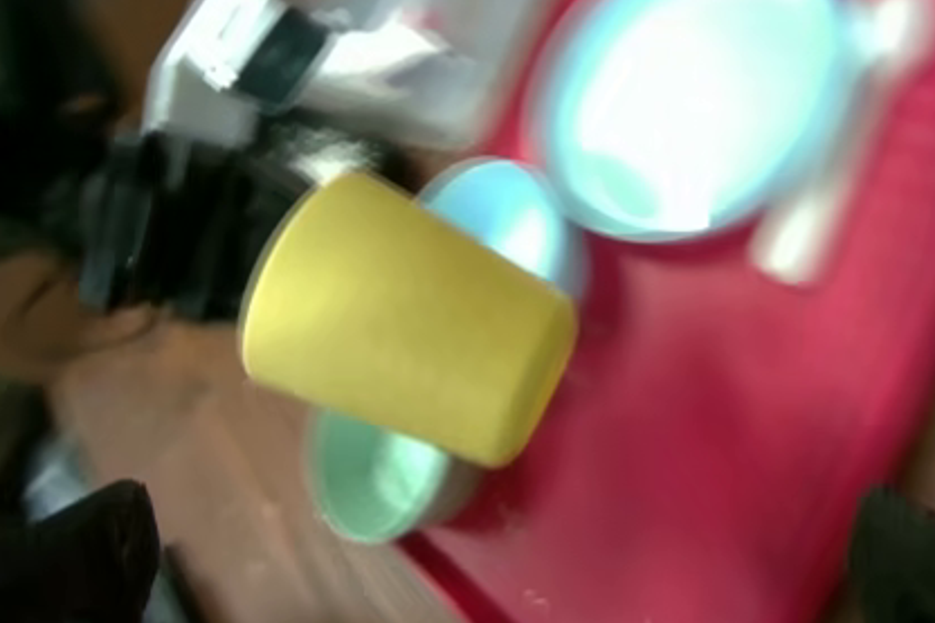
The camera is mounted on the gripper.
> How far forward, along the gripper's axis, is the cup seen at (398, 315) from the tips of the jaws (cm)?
11.1 cm or so.
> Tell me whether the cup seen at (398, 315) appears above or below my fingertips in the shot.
The cup seen at (398, 315) appears above the fingertips in the shot.
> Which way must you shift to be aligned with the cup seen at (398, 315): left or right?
I'd say left.
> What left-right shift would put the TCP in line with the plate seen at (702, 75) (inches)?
It comes to 4.3 in right.
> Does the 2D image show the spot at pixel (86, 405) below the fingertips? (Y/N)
N.
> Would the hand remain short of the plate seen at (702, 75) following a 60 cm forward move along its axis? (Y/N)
N
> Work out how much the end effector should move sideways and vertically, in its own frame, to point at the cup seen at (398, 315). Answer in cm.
Move 3.0 cm left and 3.2 cm down.
